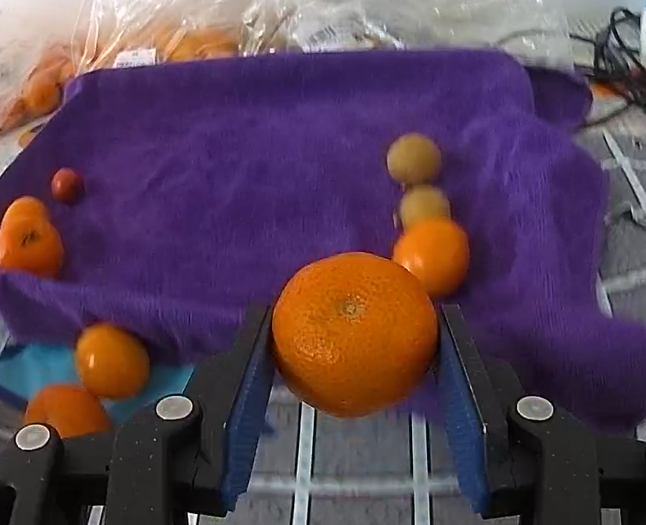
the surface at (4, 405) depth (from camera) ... 20.2 centimeters
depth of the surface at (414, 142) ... 23.8 centimeters
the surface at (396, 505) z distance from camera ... 15.5 centimeters
